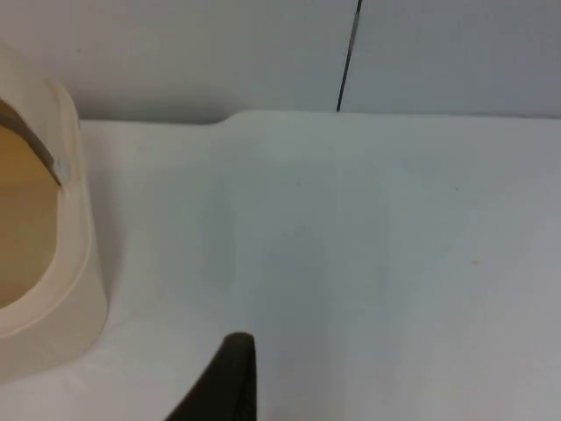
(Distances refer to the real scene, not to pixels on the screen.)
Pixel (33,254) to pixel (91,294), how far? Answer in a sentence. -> The segment joining pixel (33,254) and pixel (91,294) has a length of 13.1 cm.
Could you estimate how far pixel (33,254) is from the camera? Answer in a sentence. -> Measured from the camera, pixel (33,254) is 52.2 cm away.
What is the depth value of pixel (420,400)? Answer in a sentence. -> Measured from the camera, pixel (420,400) is 47.8 cm away.
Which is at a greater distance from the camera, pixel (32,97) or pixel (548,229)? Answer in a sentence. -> Seen from the camera, of pixel (32,97) and pixel (548,229) the further one is pixel (548,229).
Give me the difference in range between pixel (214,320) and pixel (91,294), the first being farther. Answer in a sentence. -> The extra depth of pixel (214,320) over pixel (91,294) is 8.0 cm.
